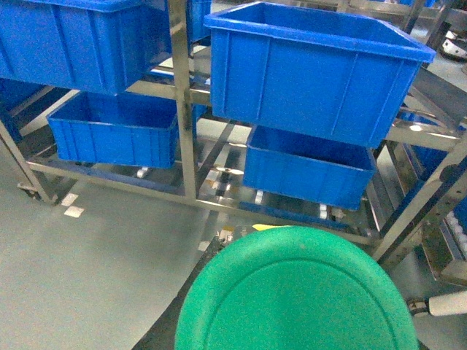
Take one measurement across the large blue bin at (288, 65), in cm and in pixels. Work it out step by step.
Real size ≈ 32.9 cm
Edge pixels: (212, 50), (407, 89)
Size in pixels = √((407 - 212)² + (89 - 50)²) = 199 px
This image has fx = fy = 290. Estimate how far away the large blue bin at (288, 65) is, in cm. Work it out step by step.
Distance = focal length × real size / size in pixels = 290 × 32.9 / 199 = 47.9 cm
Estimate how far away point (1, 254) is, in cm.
109.6
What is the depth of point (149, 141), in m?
1.034
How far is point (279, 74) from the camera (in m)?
0.492
